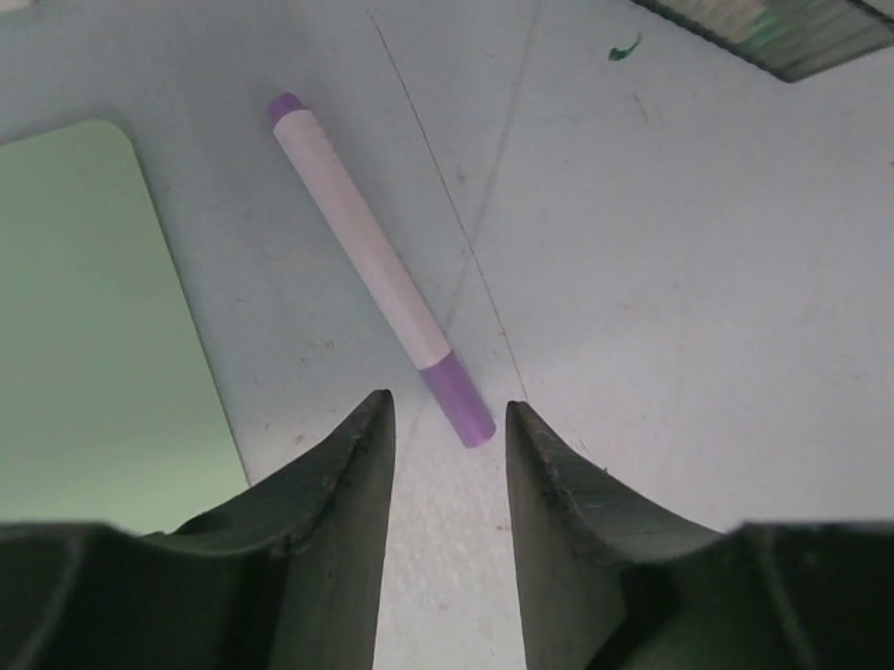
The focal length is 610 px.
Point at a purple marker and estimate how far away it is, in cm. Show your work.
Position in the image: (309, 149)
Opposite edges: (278, 98), (483, 441)
Size in the image = sqrt((483 - 278)^2 + (441 - 98)^2) = 400 px
True size: about 12.4 cm
Depth = focal length * true size / size in the image = 610 * 12.4 / 400 = 18.9 cm
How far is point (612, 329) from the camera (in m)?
0.202
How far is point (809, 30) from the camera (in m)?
0.164
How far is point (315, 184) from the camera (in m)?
0.188
